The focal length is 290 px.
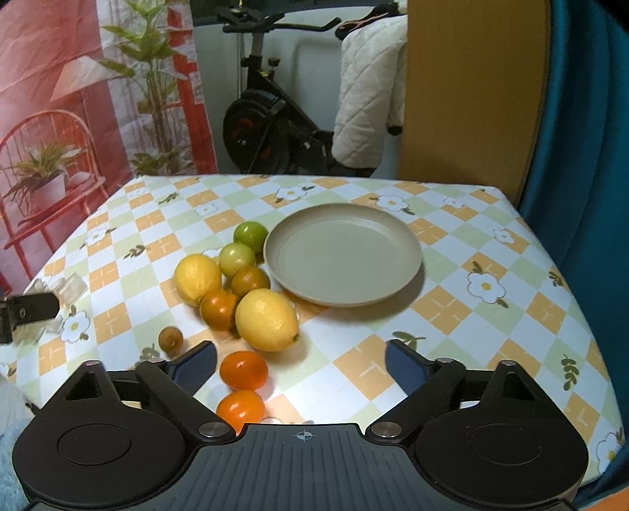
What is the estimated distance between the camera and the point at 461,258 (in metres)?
0.368

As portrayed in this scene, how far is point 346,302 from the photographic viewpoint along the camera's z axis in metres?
0.294

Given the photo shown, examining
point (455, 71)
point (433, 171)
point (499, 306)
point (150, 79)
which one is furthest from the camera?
point (150, 79)

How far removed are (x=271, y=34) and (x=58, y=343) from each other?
1.628 metres

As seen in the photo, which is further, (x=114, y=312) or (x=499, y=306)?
(x=114, y=312)

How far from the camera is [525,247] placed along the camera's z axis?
378 mm

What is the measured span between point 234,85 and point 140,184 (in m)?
1.170

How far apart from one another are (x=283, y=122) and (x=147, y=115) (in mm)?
593

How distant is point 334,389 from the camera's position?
0.835 ft

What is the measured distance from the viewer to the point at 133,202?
55.8 centimetres

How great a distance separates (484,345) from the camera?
0.269 meters

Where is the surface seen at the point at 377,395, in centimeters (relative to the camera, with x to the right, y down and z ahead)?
(6.8, 10.9, 24.7)

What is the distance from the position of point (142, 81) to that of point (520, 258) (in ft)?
4.043

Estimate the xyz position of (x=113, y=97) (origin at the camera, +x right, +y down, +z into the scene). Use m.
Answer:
(-0.668, -0.631, 0.737)

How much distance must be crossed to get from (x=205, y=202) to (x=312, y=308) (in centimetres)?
32.8

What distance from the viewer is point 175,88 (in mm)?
909

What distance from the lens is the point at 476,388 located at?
0.071 m

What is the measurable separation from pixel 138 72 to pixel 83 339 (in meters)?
0.996

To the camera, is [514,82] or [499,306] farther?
[514,82]

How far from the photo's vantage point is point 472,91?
1.475ft

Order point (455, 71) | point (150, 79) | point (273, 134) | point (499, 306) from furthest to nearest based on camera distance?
point (273, 134) > point (150, 79) > point (455, 71) > point (499, 306)

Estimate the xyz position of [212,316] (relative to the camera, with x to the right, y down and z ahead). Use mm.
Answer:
(-92, 42, 289)

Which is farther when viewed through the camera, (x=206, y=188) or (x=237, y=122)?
(x=237, y=122)
